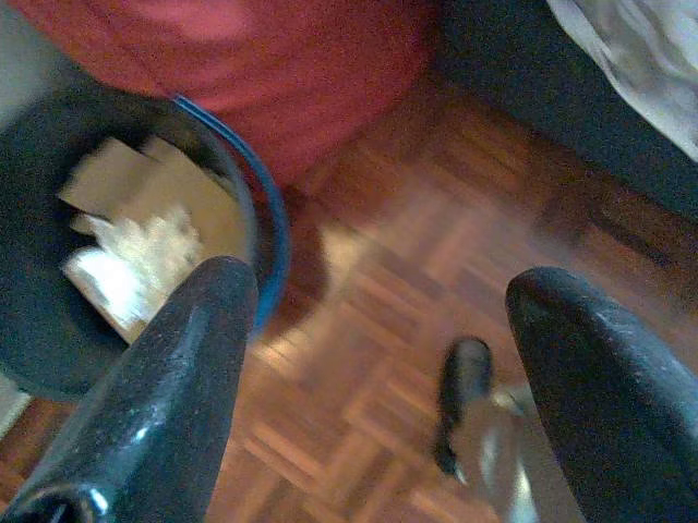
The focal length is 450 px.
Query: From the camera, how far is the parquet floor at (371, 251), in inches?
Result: 25.8 in
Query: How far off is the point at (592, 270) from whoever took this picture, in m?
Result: 0.651 m
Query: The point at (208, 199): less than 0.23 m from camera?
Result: no
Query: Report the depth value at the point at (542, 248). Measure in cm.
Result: 65.2 cm
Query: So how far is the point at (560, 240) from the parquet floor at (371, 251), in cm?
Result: 28.4 cm
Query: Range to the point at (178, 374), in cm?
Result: 6.0 cm
